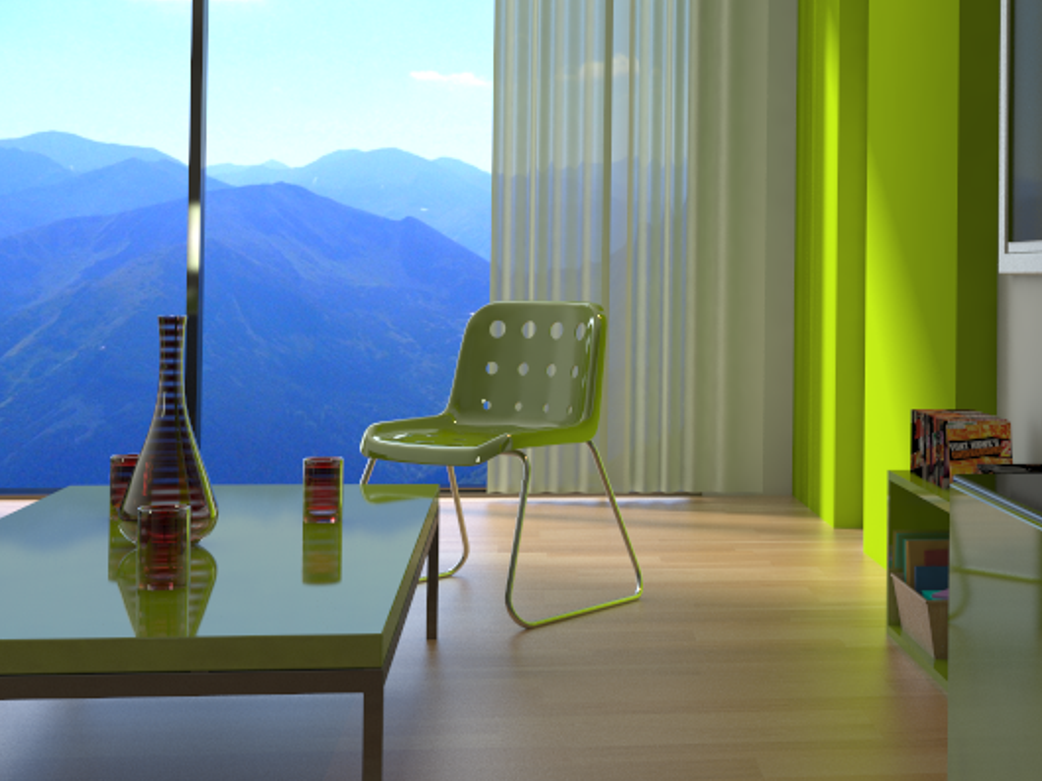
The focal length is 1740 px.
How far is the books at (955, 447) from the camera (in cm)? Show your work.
Edge pixels: (910, 448), (1012, 448)
True size ≈ 22.4 cm
Size in the image = 1012 - 910 = 102 px
Distance = focal length * true size / size in the image = 1740 * 22.4 / 102 = 382.1 cm
